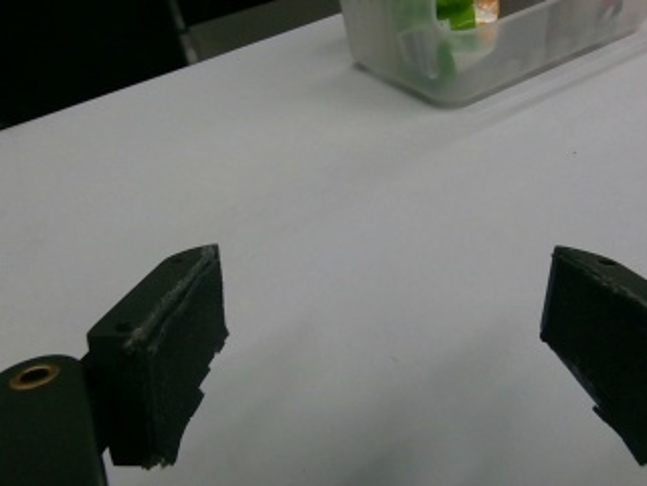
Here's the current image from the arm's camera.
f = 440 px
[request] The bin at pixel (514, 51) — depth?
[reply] Depth: 10.9 inches.
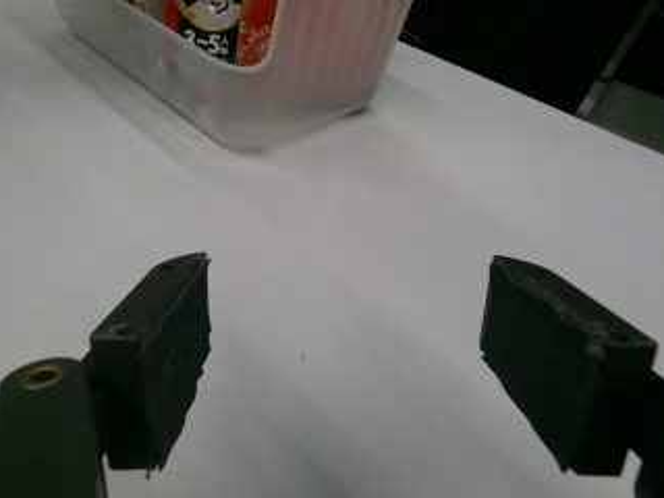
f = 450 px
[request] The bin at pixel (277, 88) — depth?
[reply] Depth: 8.9 inches.
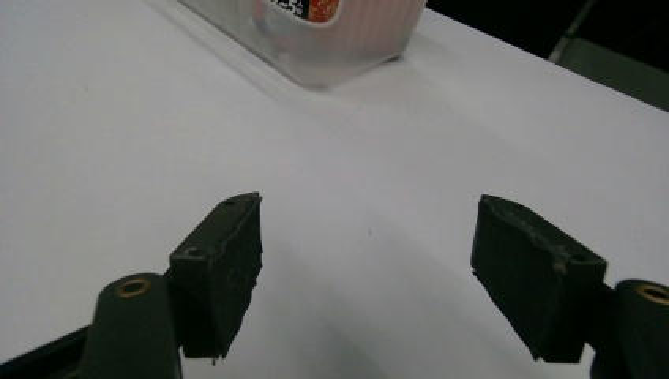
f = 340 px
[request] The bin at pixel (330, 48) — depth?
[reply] Depth: 9.2 inches.
